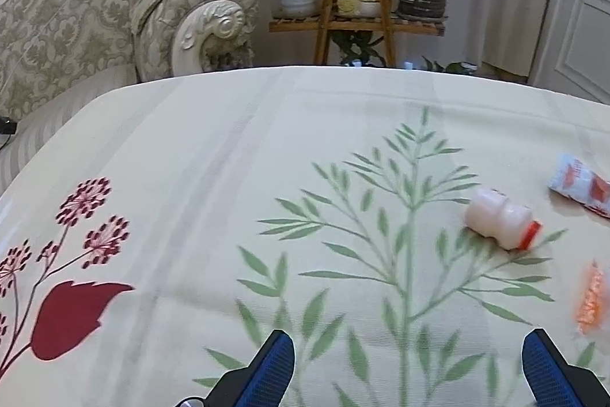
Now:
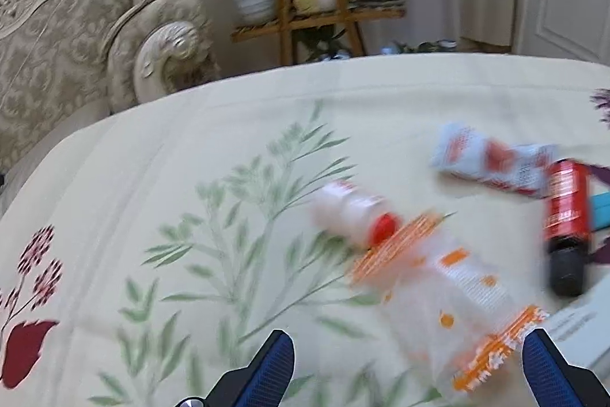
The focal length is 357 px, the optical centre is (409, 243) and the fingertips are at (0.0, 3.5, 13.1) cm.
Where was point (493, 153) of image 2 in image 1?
[598, 184]
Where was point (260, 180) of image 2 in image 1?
[387, 171]
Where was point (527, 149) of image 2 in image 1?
out of view
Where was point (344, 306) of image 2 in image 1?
[503, 296]
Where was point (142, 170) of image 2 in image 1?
[232, 138]
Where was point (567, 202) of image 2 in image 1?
out of view
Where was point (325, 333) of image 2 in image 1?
[493, 317]
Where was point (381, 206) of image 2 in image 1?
[531, 215]
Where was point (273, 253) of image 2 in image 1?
[421, 242]
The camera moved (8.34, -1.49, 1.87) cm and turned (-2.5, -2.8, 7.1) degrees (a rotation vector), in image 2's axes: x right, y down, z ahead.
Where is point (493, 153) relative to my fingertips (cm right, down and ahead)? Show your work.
Same point in image 1: (598, 184)
Lens distortion: too large to triangulate
Estimated depth ≈ 18.4 cm
Right of the camera ≈ 4.5 cm
Down from the camera ≈ -4.9 cm
Offset = (right, down, depth) - fingertips = (4.5, -4.9, 18.4) - (0.0, 3.5, 13.1) = (4.5, -8.4, 5.3) cm
Between the fingers? no
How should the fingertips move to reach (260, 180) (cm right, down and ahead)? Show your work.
Same point in image 1: (387, 171)
Lens distortion: too large to triangulate
Estimated depth ≈ 20.4 cm
Right of the camera ≈ -9.3 cm
Down from the camera ≈ -3.9 cm
Offset = (right, down, depth) - fingertips = (-9.3, -3.9, 20.4) - (0.0, 3.5, 13.1) = (-9.3, -7.4, 7.3) cm
Between the fingers? no
